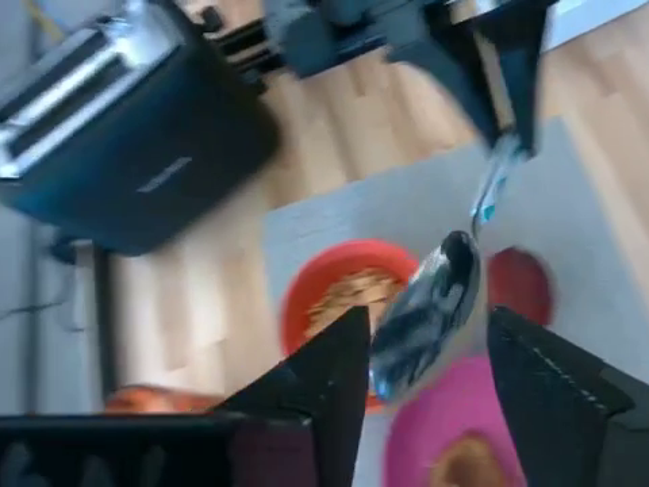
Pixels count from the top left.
The straight-line distance between the gripper tips and the black toaster is 39.2 cm.
Moving straight along its axis, the tool tip reaches the level of the red bowl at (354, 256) after 29.9 cm.
In the photo, the red bowl is found to the left of the gripper.
